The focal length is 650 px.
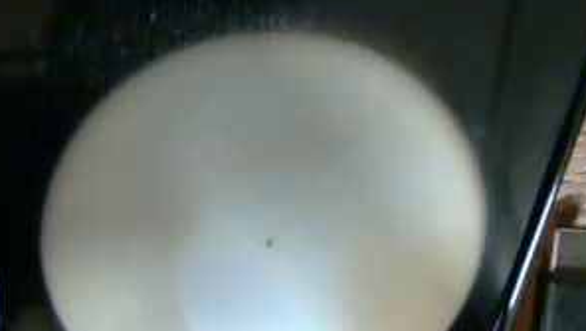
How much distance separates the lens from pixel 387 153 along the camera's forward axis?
7.9 cm

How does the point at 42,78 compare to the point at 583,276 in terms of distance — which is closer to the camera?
the point at 42,78

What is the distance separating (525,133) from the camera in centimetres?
8.4

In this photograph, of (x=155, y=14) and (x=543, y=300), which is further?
(x=543, y=300)

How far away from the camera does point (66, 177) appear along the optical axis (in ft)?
0.244

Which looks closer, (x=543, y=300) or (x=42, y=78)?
(x=42, y=78)

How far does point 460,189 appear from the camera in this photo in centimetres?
8.3

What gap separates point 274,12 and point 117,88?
0.019m

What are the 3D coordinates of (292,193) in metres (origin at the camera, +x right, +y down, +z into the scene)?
(0.000, 0.003, 0.078)

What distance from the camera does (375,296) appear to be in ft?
0.279

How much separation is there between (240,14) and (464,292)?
0.049 m

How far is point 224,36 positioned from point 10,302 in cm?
4.4

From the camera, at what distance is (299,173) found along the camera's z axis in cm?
7.7

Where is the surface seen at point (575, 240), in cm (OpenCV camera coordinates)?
(4.1, 1.1, 9.4)

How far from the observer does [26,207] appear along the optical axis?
0.076 m

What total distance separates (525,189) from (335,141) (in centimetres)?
2.8

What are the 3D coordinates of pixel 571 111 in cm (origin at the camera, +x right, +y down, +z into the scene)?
(3.5, -0.7, 8.4)

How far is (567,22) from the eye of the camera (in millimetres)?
79

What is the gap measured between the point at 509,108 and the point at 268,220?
3.3 cm

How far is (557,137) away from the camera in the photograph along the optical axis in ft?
0.279
